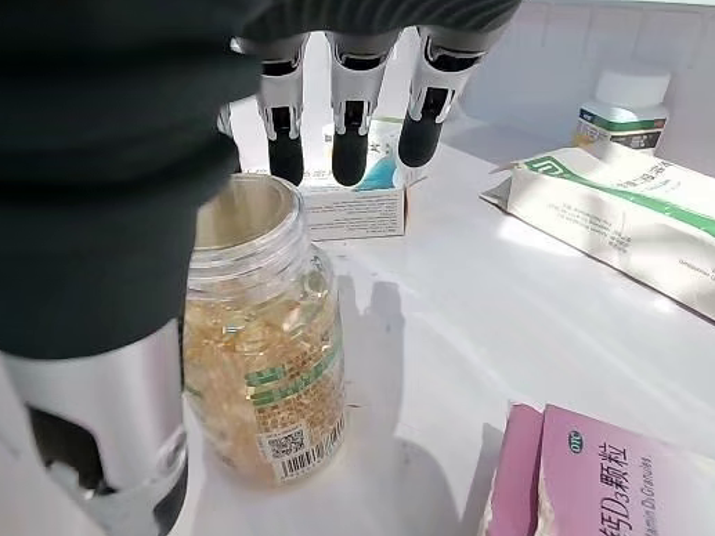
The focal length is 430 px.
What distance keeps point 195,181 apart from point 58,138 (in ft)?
0.052

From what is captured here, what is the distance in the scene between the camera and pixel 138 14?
0.142ft

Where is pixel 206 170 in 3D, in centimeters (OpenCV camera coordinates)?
(-2.0, -1.3, 5.6)

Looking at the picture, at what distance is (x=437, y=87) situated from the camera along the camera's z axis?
0.127m

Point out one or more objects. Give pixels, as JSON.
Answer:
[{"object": "capsule bottle", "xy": [264, 329]}]

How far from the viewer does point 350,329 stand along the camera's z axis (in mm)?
224

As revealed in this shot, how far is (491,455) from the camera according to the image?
0.173 meters

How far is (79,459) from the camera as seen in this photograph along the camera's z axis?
65mm

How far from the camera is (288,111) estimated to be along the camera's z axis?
5.32 inches

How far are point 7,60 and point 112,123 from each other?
0.010 m

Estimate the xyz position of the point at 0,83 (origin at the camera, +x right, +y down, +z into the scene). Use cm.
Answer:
(-3.4, -1.8, 3.9)

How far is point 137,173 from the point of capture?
5.0 centimetres

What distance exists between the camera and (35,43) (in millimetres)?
40
